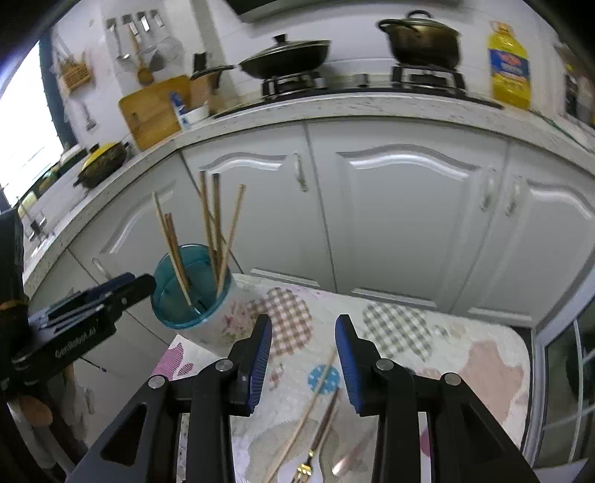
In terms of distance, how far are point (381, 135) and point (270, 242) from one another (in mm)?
524

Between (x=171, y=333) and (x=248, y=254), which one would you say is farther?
(x=248, y=254)

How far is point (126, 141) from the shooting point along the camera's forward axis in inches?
28.13

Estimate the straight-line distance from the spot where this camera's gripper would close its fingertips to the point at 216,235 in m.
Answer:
0.17

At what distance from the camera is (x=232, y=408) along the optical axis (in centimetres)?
6.7

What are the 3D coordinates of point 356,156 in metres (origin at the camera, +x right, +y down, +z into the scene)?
(0.123, -0.235, 0.453)

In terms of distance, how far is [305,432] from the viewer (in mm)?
225

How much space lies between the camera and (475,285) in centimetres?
55.4

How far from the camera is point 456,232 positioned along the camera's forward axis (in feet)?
1.54

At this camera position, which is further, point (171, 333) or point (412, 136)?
point (171, 333)

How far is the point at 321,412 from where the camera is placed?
0.788 ft

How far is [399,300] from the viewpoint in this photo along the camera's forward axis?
0.75 meters

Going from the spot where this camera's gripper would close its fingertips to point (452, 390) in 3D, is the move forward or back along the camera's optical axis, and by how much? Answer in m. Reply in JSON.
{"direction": "back", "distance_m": 0.069}

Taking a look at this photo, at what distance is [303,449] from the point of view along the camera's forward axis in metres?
0.21

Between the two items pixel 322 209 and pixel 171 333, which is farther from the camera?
pixel 171 333

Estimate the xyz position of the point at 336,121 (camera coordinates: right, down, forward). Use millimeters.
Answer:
(75, -294, 404)

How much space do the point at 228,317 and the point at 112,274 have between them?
19.31 inches

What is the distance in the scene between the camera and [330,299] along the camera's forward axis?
357mm

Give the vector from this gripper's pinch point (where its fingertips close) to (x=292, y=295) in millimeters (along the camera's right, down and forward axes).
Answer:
(-13, 16, 246)

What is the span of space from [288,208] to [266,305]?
353 millimetres

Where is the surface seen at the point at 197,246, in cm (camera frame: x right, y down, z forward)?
(-14.6, -2.5, 30.2)

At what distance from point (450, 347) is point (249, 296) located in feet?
1.10

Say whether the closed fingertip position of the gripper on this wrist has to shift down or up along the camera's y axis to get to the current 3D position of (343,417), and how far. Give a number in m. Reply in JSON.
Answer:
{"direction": "down", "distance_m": 0.151}

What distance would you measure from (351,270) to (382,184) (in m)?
0.34

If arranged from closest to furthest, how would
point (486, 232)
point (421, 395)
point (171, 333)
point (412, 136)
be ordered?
point (421, 395)
point (412, 136)
point (486, 232)
point (171, 333)

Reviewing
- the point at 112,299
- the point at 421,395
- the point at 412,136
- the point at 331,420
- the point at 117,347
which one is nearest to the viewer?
the point at 421,395

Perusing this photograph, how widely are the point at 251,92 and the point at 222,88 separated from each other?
0.15m
